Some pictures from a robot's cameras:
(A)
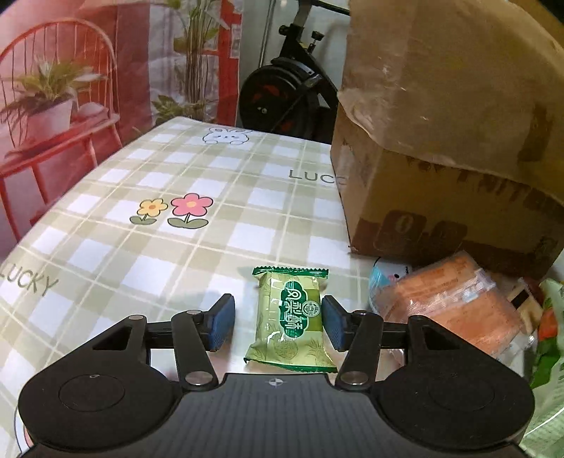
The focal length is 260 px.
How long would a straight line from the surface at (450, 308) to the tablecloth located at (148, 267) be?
8.2 inches

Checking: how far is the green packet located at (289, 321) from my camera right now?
5.3 inches

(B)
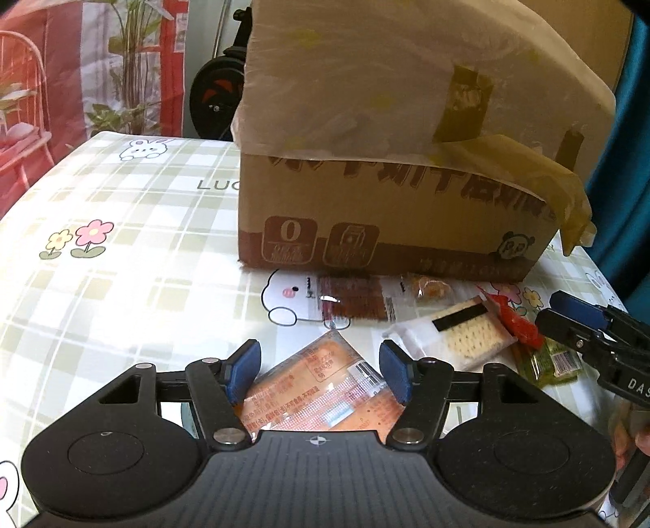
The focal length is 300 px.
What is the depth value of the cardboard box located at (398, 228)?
8.2 inches

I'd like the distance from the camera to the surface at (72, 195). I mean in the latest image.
10.0 inches

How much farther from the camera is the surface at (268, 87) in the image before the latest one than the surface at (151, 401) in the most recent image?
41.6 inches

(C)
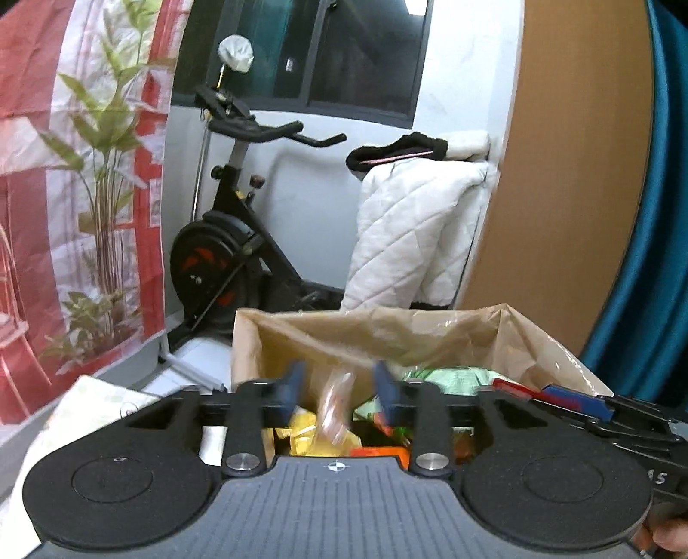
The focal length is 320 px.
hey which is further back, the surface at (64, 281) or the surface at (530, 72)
the surface at (64, 281)

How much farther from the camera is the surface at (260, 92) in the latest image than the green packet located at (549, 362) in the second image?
44.3 inches

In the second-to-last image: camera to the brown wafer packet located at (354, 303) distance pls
8.8 inches

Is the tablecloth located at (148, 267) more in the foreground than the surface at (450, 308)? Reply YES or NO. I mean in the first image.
NO

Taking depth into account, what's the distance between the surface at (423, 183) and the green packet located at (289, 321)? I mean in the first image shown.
4.9 inches

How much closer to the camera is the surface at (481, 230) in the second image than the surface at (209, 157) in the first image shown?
4.1 inches

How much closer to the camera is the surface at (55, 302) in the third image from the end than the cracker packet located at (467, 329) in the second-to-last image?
2.3 inches

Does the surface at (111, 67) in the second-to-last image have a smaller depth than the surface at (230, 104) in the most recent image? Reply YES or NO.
YES

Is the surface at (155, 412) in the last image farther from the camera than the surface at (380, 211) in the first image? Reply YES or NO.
NO

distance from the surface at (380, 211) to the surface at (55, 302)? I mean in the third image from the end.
10.1 inches

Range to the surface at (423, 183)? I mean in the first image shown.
6.1 inches

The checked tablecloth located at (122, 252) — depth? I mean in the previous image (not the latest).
8.4 inches

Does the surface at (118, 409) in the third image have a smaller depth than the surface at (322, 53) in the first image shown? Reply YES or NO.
YES

